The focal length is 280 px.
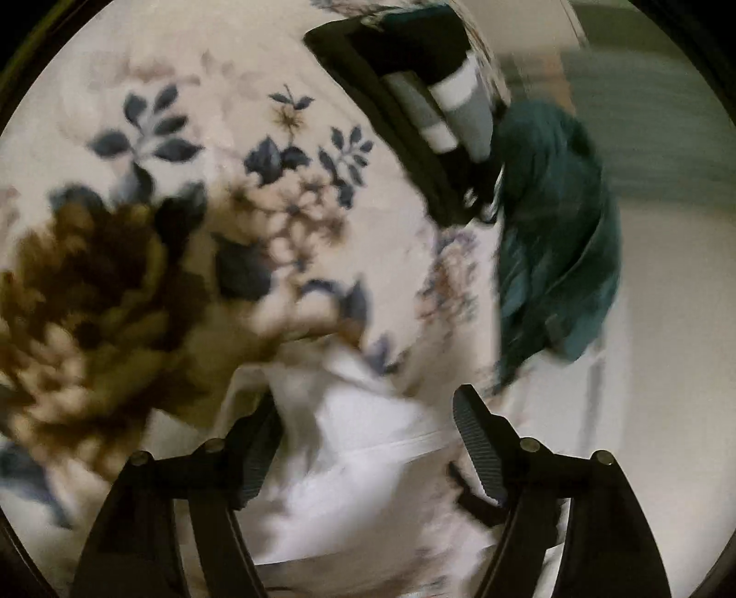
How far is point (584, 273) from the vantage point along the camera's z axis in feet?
1.98

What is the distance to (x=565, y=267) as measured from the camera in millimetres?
613

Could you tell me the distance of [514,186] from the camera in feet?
1.83

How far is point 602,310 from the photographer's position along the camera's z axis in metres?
0.65

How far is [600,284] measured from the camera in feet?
1.97

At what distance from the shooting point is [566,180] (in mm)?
550

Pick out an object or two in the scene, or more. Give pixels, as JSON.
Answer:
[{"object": "dark green garment", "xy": [551, 229]}, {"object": "floral blanket", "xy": [294, 192]}, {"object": "white garment", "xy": [363, 465]}]

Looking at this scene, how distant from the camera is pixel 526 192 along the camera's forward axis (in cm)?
55.4

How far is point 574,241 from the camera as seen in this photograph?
585 millimetres
